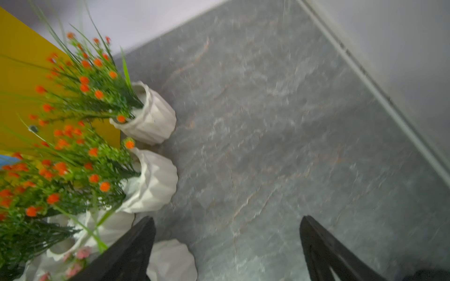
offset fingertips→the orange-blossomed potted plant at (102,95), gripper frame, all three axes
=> left by 0.143 meters, up by 0.047 meters, forward by 0.116 meters
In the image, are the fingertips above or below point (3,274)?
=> above
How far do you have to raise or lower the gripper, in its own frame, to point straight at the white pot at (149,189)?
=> down by 0.075 meters
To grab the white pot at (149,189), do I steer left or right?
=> left
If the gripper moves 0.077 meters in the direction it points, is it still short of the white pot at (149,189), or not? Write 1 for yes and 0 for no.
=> 1
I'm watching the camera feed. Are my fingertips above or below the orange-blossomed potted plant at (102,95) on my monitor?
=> below
